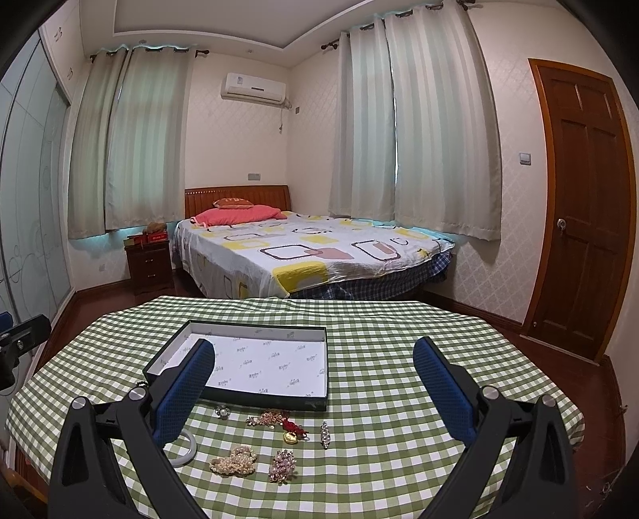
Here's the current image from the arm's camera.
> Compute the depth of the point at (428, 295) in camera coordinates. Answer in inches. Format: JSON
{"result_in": 73.0}
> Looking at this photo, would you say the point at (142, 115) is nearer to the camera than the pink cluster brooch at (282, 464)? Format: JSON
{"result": false}
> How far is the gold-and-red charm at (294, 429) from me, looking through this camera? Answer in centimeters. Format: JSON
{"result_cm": 27.4}
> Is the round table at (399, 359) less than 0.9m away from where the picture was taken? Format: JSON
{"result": true}
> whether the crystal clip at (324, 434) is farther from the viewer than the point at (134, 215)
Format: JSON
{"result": false}
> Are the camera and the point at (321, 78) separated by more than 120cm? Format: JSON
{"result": true}
